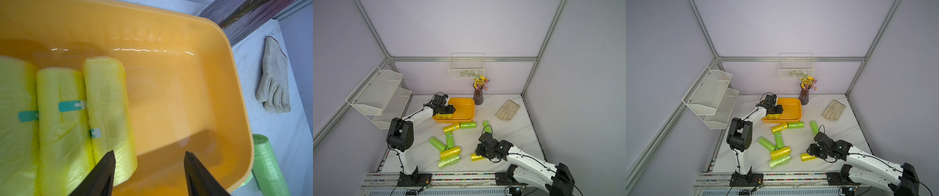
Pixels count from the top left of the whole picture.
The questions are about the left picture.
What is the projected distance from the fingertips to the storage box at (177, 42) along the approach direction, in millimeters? 172 millimeters
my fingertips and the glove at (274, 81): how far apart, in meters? 0.44 meters
